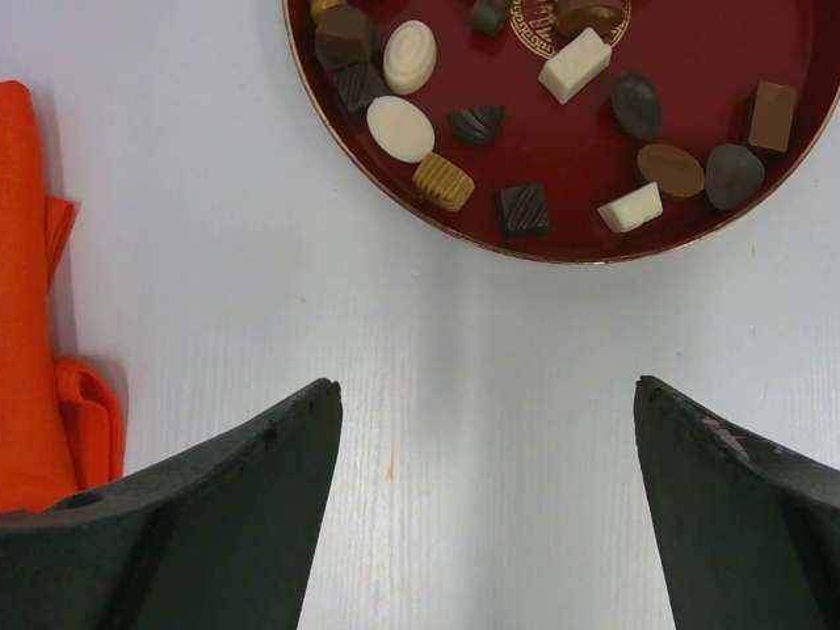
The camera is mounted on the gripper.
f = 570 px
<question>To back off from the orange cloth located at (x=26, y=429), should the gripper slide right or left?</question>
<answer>right</answer>
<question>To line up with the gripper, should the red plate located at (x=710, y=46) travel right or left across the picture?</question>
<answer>left</answer>
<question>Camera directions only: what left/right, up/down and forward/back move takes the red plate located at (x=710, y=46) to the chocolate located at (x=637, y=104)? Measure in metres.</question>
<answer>left: 0.046, down: 0.040, back: 0.020</answer>
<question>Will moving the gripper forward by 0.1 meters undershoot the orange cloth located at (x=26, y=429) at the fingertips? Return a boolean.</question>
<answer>False</answer>
